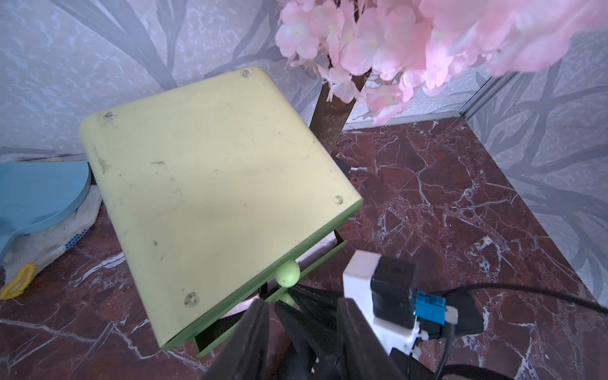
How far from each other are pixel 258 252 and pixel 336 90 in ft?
0.532

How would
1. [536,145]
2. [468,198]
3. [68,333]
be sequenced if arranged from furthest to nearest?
[536,145] → [468,198] → [68,333]

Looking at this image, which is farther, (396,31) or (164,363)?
(164,363)

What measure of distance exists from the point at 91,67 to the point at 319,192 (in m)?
0.391

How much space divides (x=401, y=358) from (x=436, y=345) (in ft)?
0.872

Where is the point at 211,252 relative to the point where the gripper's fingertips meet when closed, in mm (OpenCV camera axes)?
(-68, -6, 64)

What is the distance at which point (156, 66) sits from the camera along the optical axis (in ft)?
1.119

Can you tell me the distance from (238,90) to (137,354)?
363 millimetres

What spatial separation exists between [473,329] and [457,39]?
0.405 metres

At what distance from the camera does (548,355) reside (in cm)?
38.5

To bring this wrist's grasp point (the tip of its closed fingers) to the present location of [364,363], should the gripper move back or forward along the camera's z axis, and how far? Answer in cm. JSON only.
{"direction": "back", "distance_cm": 3.6}

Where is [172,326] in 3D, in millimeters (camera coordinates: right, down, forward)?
(-84, 83, 137)

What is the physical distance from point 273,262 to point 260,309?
8.2 cm

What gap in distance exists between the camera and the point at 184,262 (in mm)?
154

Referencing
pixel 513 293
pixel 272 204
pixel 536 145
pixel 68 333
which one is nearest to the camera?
pixel 272 204

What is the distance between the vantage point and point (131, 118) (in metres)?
0.192

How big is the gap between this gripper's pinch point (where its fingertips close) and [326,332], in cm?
11.7

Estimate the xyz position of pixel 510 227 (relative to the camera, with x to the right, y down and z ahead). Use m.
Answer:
(0.490, 0.085, 0.498)

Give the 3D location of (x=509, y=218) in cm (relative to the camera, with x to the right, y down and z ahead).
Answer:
(49.5, 6.7, 50.9)

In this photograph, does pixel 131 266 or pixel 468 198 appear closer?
pixel 131 266

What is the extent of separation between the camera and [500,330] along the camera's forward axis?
15.38 inches

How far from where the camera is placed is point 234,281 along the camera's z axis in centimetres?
15.5

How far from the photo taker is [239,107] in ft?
0.715

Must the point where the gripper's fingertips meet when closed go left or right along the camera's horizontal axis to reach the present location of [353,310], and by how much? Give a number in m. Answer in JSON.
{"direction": "right", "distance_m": 0.019}

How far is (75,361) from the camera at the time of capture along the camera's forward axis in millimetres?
284

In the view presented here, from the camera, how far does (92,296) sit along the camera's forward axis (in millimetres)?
318

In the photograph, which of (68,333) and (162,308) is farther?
(68,333)
